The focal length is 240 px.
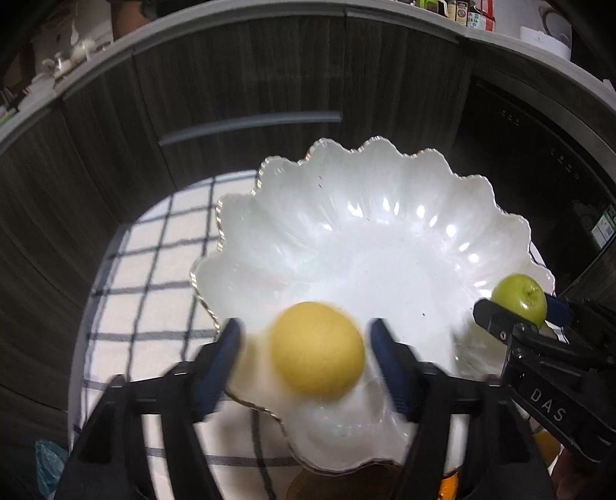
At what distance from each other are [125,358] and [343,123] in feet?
2.447

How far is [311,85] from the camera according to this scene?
52.3 cm

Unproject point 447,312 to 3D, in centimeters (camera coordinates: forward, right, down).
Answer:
(17.6, 12.4, 4.4)

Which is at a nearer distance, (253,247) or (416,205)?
(253,247)

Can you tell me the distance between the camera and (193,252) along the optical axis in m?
0.230

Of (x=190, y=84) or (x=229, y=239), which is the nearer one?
(x=229, y=239)

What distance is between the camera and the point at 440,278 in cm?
19.7

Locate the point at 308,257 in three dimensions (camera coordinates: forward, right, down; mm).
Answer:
(213, 3, -4)

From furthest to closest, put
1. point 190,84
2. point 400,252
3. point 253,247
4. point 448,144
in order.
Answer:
point 448,144, point 190,84, point 400,252, point 253,247

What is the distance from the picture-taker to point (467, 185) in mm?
199

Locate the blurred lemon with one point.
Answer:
(318, 354)

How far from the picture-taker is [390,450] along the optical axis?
0.090 meters

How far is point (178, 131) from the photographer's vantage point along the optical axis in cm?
58.4

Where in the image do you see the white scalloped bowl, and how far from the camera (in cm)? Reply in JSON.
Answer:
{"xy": [370, 215], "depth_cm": 24.0}

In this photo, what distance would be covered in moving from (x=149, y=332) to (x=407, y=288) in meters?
0.235

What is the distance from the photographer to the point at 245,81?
0.494 m

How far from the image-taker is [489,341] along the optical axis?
147mm

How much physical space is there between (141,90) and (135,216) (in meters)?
0.562

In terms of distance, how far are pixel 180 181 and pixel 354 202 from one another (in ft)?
2.425
